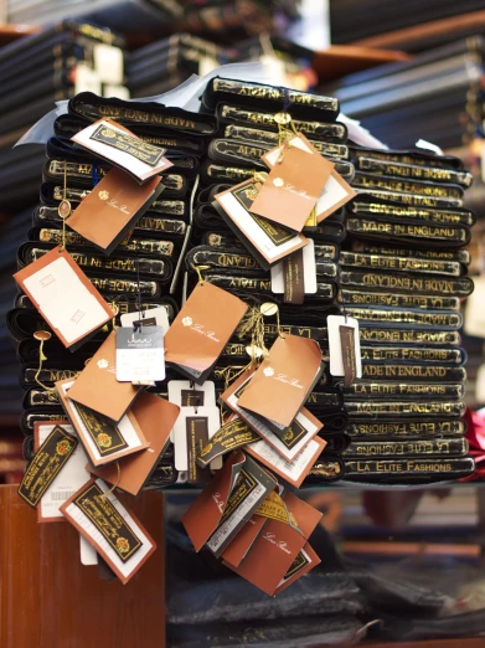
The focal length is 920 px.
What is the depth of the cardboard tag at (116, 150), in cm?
118.4
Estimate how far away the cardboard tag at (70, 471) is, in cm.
110.6
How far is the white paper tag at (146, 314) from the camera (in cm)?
118.5
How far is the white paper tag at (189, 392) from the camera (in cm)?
117.7
